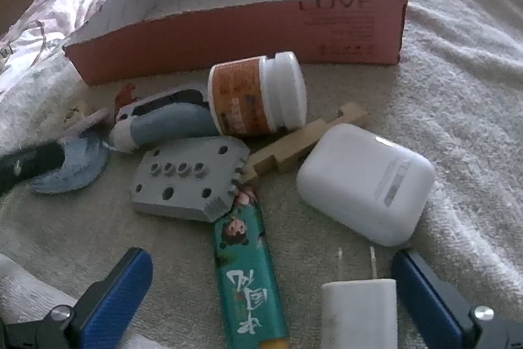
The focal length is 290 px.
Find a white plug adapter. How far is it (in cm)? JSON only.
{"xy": [358, 323], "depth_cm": 7.6}
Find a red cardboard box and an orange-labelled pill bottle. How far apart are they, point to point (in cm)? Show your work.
Red cardboard box: at (358, 28), depth ≈ 15.5 cm
Orange-labelled pill bottle: at (258, 94), depth ≈ 12.9 cm
Offset in the image plane ≈ 7.8 cm
Depth offset = 15.5 - 12.9 = 2.6 cm
Distance = √(offset in the image plane² + depth offset²) = √(7.8² + 2.6²) = 8.2 cm
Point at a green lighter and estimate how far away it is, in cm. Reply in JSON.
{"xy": [251, 294], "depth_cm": 10.0}
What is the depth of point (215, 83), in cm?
13.2
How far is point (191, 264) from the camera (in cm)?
12.1
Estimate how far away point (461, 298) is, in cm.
6.8
